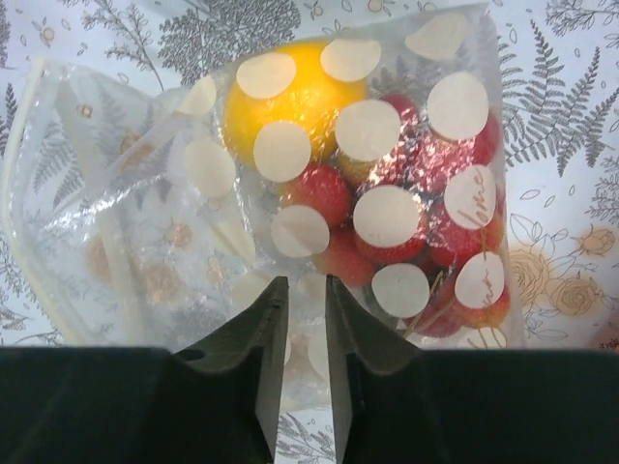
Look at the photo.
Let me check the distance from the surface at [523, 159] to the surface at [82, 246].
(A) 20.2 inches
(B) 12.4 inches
(B)
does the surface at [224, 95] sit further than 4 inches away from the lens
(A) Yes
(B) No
(A)
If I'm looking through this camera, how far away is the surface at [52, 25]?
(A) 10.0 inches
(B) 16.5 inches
(A)
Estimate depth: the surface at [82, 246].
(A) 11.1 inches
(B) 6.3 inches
(A)
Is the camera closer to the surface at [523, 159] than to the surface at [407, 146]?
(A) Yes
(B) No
(B)
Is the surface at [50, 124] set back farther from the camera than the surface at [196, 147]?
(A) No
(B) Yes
(B)
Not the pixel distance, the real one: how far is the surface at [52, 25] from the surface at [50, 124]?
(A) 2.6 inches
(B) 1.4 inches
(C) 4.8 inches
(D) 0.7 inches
(A)
